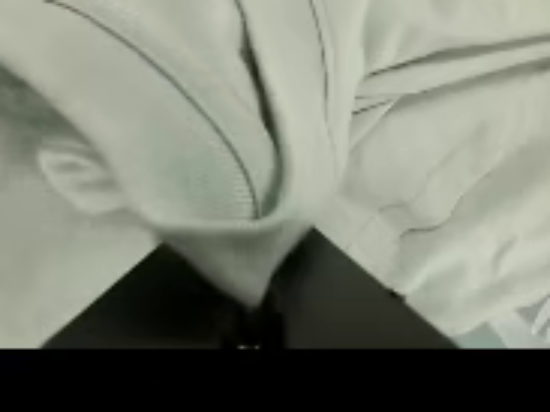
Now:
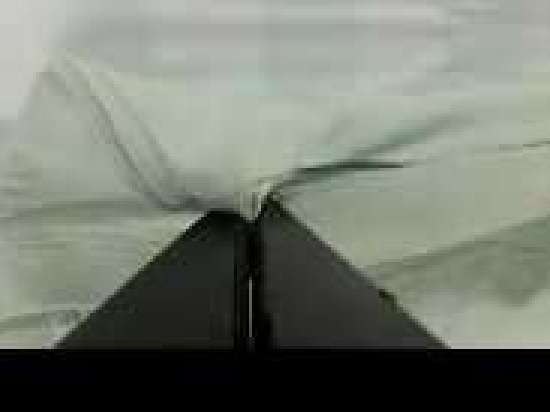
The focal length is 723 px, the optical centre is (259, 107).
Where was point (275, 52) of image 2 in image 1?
out of view
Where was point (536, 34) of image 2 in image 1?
out of view
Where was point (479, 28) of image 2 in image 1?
out of view
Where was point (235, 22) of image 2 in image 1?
out of view
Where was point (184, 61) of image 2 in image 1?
out of view
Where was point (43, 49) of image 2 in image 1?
out of view
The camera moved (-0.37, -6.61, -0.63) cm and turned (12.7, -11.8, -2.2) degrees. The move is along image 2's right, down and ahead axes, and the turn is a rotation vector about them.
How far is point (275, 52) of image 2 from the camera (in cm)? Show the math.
In image 1: out of view, so can't triangulate
Estimated depth ≈ 27.1 cm
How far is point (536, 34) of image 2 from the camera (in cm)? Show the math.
In image 1: out of view, so can't triangulate
Estimated depth ≈ 30.7 cm
